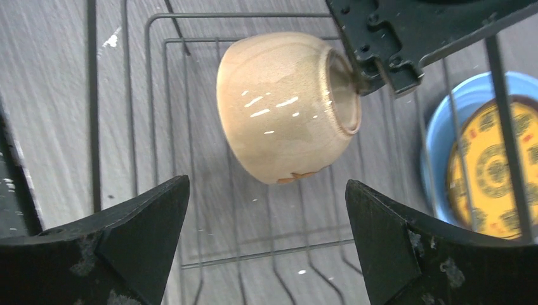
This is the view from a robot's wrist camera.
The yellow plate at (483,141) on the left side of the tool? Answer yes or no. No.
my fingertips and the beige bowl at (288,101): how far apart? 0.05 meters.
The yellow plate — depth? 0.28 meters.
